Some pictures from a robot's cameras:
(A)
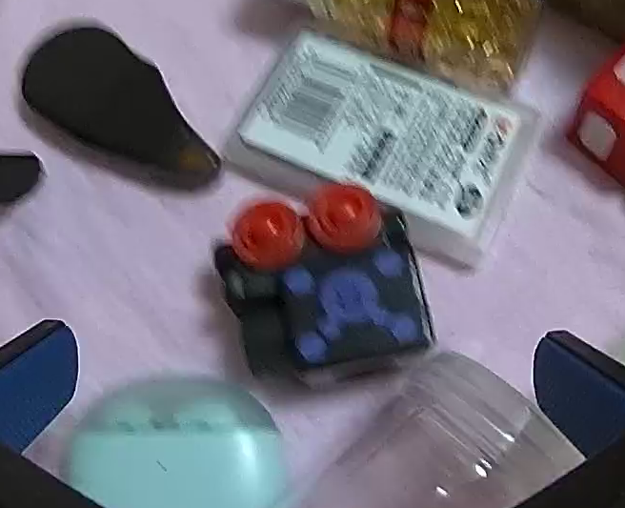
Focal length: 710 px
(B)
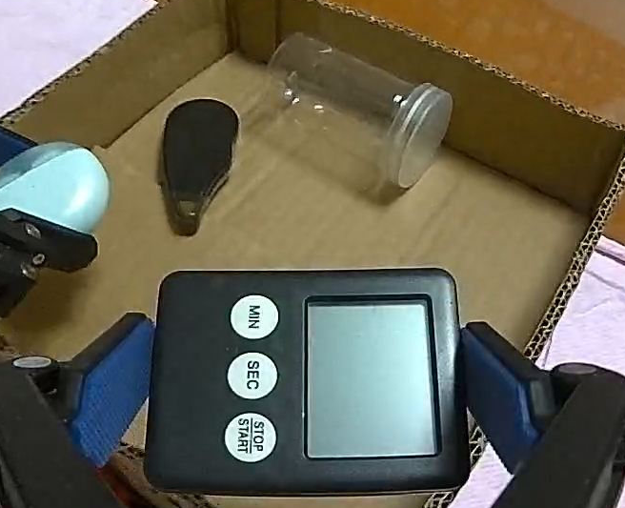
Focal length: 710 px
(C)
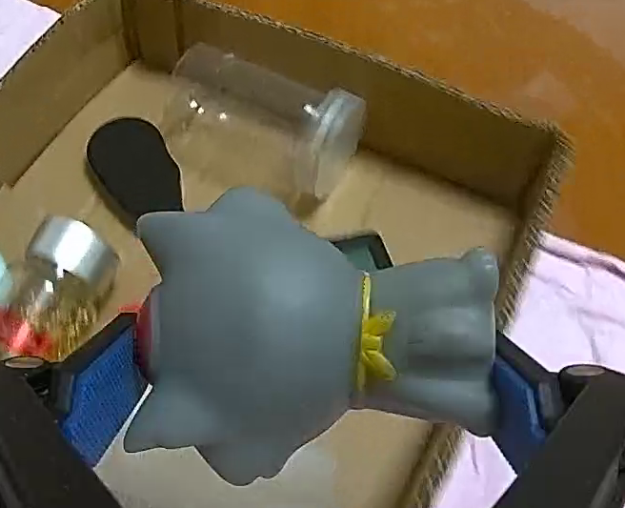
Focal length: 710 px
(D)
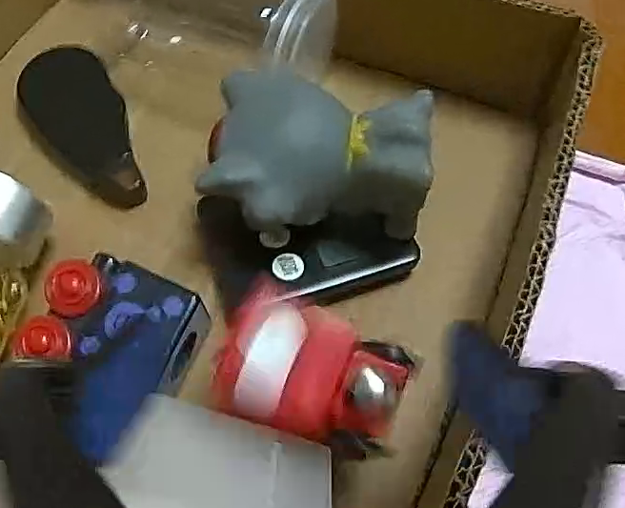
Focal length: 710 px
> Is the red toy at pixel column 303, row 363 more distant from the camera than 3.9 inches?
yes
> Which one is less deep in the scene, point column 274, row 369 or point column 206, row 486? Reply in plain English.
The nearer to the camera, of point column 274, row 369 and point column 206, row 486, is point column 206, row 486.
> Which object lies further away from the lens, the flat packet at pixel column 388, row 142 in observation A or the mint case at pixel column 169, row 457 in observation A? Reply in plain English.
Between the flat packet at pixel column 388, row 142 in observation A and the mint case at pixel column 169, row 457 in observation A, the one lying at greater depth is the flat packet.
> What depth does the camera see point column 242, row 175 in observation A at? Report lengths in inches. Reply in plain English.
The camera is separated from point column 242, row 175 in observation A by 9 inches.
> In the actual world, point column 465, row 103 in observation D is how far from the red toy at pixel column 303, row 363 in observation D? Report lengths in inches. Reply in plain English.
The red toy at pixel column 303, row 363 in observation D lies at a distance from point column 465, row 103 in observation D of about 6 inches.
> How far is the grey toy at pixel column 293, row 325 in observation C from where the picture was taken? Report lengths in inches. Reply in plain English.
The distance between the lens and the grey toy at pixel column 293, row 325 in observation C is 4 inches.
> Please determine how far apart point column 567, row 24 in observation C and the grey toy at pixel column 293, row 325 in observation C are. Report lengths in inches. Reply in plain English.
The estimated distance from the grey toy at pixel column 293, row 325 in observation C to point column 567, row 24 in observation C is 17 inches.
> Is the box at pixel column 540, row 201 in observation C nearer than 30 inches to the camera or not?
yes
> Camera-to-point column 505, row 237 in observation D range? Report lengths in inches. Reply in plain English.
The distance from the camera to point column 505, row 237 in observation D is 10 inches.
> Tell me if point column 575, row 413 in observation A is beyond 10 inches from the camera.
no
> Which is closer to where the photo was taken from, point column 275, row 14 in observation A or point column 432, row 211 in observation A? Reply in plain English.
Between point column 275, row 14 in observation A and point column 432, row 211 in observation A, the one that comes first in depth is point column 432, row 211 in observation A.
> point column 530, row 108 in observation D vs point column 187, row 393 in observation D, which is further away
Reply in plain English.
Of the pair point column 530, row 108 in observation D and point column 187, row 393 in observation D, the one farther out is point column 530, row 108 in observation D.
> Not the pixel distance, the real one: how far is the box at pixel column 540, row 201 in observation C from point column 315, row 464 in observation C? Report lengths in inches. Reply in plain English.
The distance separating the box at pixel column 540, row 201 in observation C and point column 315, row 464 in observation C is roughly 6 inches.
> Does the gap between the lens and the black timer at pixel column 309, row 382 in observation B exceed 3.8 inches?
yes
